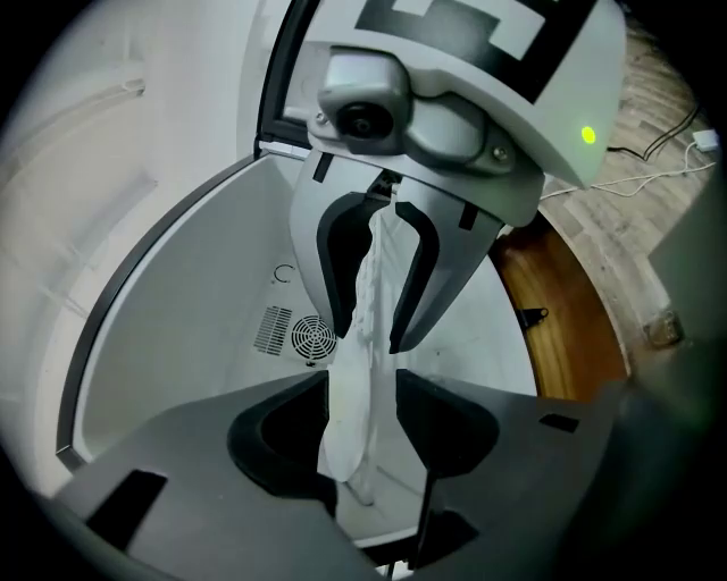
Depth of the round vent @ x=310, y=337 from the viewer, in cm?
31.4cm

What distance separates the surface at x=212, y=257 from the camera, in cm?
16.4cm

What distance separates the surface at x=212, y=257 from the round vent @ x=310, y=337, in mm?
214mm

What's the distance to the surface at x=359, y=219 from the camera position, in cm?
11.1cm

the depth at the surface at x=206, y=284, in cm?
16.2cm

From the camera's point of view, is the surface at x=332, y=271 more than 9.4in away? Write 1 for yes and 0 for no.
0

